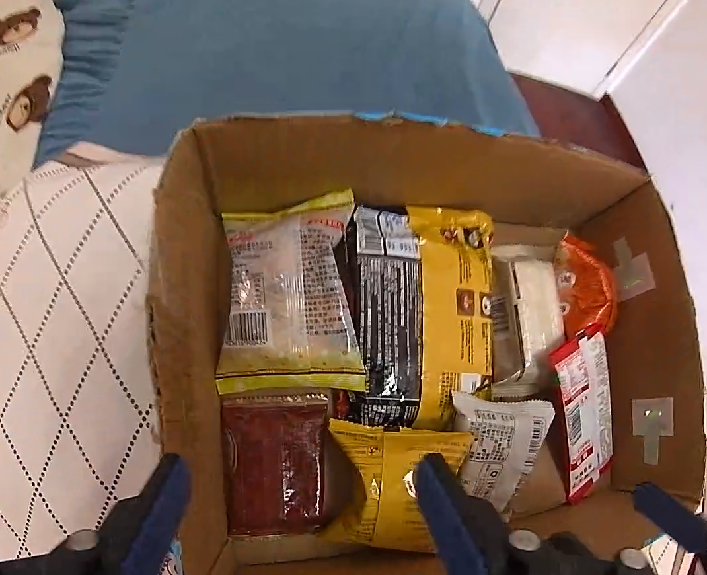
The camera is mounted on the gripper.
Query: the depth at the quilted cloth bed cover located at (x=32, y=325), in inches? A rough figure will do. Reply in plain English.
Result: The camera is separated from the quilted cloth bed cover located at (x=32, y=325) by 9 inches.
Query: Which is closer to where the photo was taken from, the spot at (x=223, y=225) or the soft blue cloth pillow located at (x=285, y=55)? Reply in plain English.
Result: In this photo, of the spot at (x=223, y=225) and the soft blue cloth pillow located at (x=285, y=55), the one closer to the camera is the spot at (x=223, y=225).
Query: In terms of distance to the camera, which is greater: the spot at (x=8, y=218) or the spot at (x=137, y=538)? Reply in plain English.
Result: In this photo, of the spot at (x=8, y=218) and the spot at (x=137, y=538), the more distant one is the spot at (x=8, y=218).
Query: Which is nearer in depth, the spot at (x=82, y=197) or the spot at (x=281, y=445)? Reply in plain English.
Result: The spot at (x=82, y=197) and the spot at (x=281, y=445) differ in depth, and the closer of them is the spot at (x=281, y=445).
